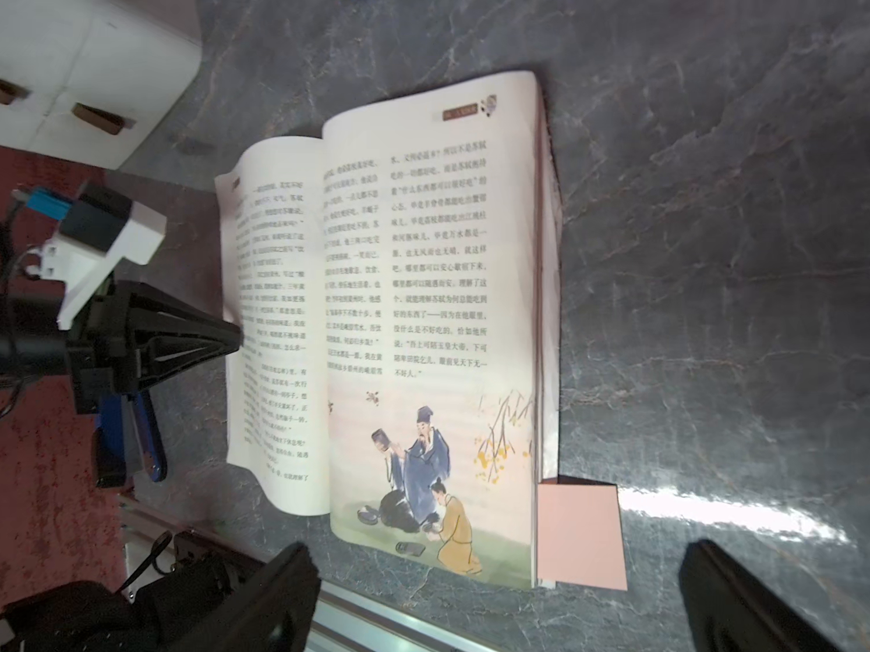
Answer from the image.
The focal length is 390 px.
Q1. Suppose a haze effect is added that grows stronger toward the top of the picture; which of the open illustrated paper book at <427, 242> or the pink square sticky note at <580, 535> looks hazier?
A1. the open illustrated paper book

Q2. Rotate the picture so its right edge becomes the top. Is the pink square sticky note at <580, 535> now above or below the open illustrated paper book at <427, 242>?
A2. above

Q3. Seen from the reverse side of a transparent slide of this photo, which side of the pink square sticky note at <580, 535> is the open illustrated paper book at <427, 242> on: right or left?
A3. right

